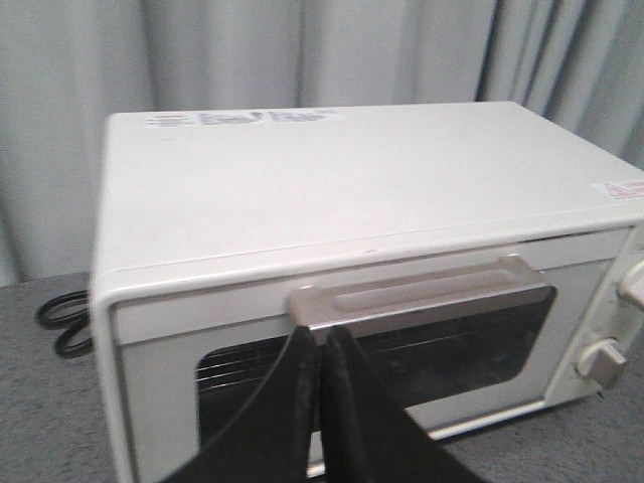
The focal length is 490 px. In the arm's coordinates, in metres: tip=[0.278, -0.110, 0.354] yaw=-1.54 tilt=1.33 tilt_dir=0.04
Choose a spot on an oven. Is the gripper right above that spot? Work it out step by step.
Oven: pixel (466, 235)
Where the gripper would land: (322, 471)
Error right in the picture ~ 0.075 m
Error up in the picture ~ 0.130 m
Picture right, in the arm's axes = (cos(yaw), sin(yaw)) = (cos(-1.54), sin(-1.54)) = (0.031, -1.000)
Picture up, in the arm's axes = (-sin(yaw), cos(yaw)) = (1.000, 0.031)
Move = error right * picture right + error up * picture up = 0.075 * (0.031, -1.000) + 0.130 * (1.000, 0.031) = (0.132, -0.071) m
New position = tip + move = (0.278, -0.110) + (0.132, -0.071) = (0.410, -0.181) m
Length of the move = sqrt(0.132**2 + (-0.071)**2) = 0.150 m
Lined up (within 0.02 m)? 0.150 >= 0.02, so no
